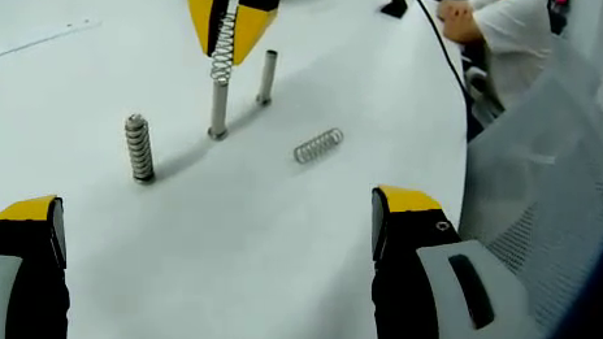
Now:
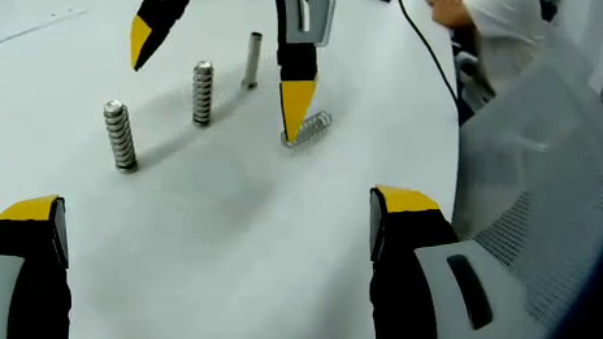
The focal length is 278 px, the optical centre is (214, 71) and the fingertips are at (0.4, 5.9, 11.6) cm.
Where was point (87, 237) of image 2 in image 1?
[101, 245]
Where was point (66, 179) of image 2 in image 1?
[82, 189]
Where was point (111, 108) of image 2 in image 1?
[132, 122]
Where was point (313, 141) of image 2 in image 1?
[324, 156]
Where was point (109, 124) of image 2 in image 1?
[130, 137]
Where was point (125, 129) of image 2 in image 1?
[145, 142]
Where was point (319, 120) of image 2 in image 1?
[330, 136]
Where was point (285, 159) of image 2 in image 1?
[296, 173]
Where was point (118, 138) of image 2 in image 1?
[138, 150]
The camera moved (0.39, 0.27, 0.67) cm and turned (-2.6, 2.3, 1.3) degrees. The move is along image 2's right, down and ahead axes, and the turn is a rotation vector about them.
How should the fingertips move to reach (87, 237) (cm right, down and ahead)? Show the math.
Match in image 1: (101, 245)
Lens distortion: too large to triangulate
Depth ≈ 13.9 cm
Right of the camera ≈ -8.1 cm
Down from the camera ≈ 10.5 cm
From the fingertips = (right, down, depth) - fingertips = (-8.1, 10.5, 13.9) - (0.4, 5.9, 11.6) = (-8.5, 4.6, 2.3) cm
Between the fingers? no
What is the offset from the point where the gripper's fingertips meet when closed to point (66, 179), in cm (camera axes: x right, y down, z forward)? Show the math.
Match in image 1: (82, 189)
Lens distortion: too large to triangulate
Depth ≈ 17.3 cm
Right of the camera ≈ -11.0 cm
Down from the camera ≈ 8.1 cm
From the fingertips = (right, down, depth) - fingertips = (-11.0, 8.1, 17.3) - (0.4, 5.9, 11.6) = (-11.4, 2.2, 5.7) cm
Between the fingers? no
